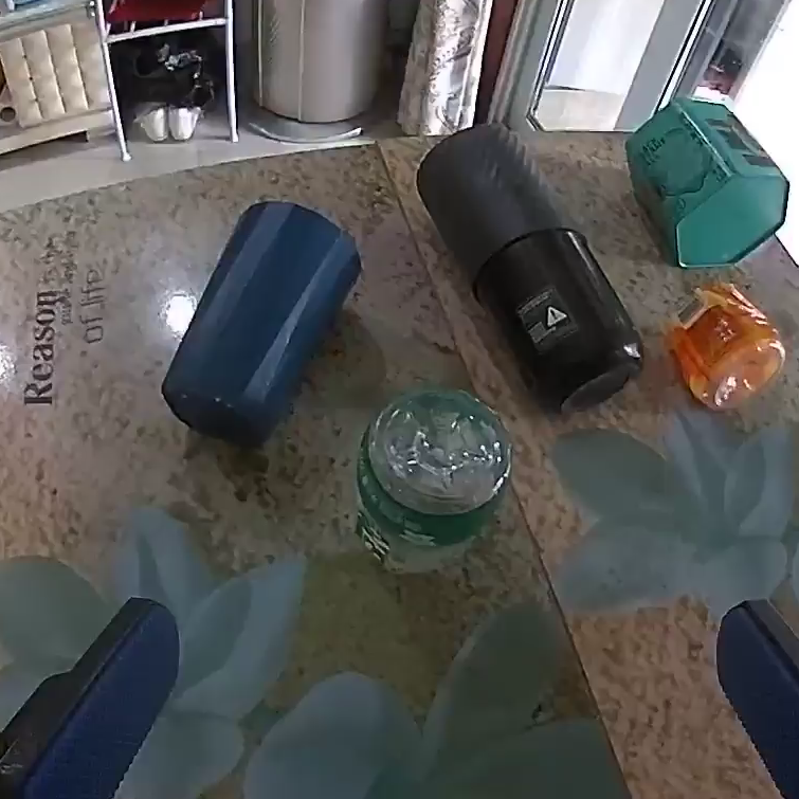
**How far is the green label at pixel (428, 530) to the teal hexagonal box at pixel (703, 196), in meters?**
About 0.295 m, straight-line.

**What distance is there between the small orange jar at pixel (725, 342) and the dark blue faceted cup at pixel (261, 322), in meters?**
Roughly 0.253 m.

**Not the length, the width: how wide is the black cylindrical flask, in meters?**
Maybe 0.070 m.

